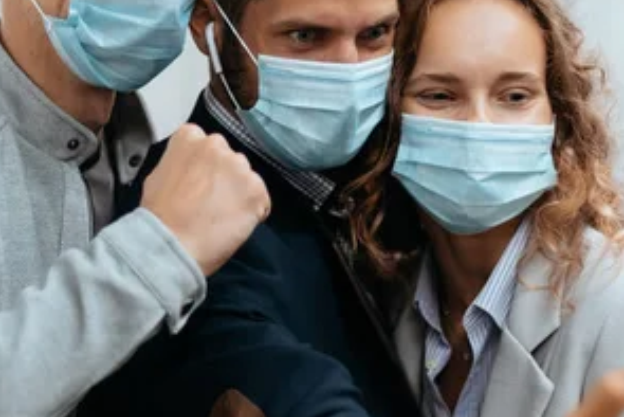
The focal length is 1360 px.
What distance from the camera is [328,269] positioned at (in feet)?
5.42

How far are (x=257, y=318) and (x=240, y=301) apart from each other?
0.03 m

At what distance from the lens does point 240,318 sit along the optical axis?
1446mm

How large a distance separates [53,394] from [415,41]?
31.2 inches

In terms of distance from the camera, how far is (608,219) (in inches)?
71.3

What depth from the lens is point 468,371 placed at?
1809 millimetres

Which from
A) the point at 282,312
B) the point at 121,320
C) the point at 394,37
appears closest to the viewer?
the point at 121,320

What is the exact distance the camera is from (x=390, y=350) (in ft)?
5.60

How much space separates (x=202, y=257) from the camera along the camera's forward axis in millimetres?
1270

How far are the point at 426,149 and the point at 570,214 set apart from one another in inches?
8.4

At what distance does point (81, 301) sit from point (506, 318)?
678 mm

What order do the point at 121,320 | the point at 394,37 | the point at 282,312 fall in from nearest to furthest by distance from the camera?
1. the point at 121,320
2. the point at 282,312
3. the point at 394,37

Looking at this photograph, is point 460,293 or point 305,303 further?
point 460,293

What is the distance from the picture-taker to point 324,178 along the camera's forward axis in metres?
1.76

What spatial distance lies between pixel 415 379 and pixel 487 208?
0.24 m

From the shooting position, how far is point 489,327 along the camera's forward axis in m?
1.75

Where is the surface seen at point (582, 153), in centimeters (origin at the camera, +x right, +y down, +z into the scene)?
(37, -8, 188)

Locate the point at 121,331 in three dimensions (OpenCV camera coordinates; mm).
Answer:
(-169, 109, 1217)

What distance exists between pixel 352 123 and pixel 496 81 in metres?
0.22

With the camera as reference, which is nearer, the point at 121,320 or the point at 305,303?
the point at 121,320

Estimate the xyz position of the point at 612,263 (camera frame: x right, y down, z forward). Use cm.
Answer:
(38, 7, 172)

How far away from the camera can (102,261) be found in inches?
48.5
